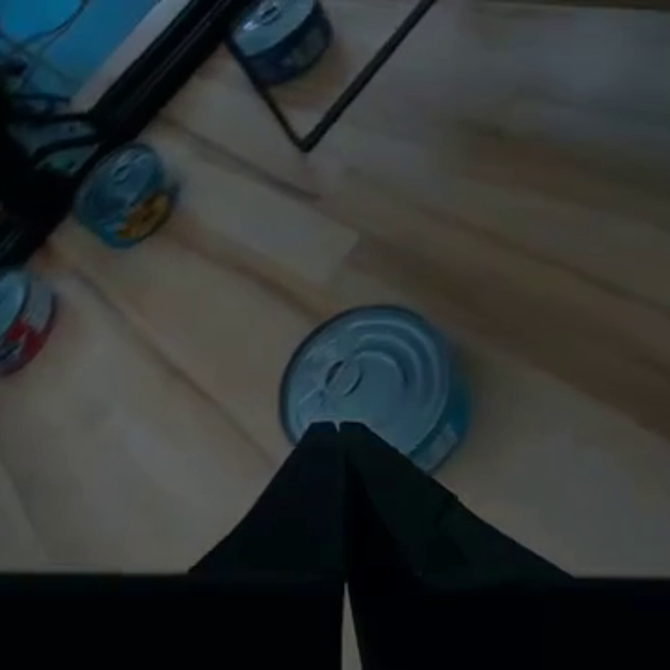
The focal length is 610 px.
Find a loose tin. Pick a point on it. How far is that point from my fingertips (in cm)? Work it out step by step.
Where the fingertips would meet: pixel (339, 440), depth ~ 10.9 cm
Loose tin: pixel (371, 388), depth ~ 27.8 cm
Ahead = object depth - fingertip depth = 27.8 - 10.9 = 16.9 cm
Right of the fingertips ~ 3.1 cm
Down from the fingertips ~ 0.5 cm
Straight-line distance = sqrt(ahead**2 + right**2 + down**2) = sqrt(16.9**2 + 3.1**2 + 0.5**2) = 17.2 cm
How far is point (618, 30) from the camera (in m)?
0.35
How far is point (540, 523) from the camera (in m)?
0.24
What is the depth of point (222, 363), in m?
0.37
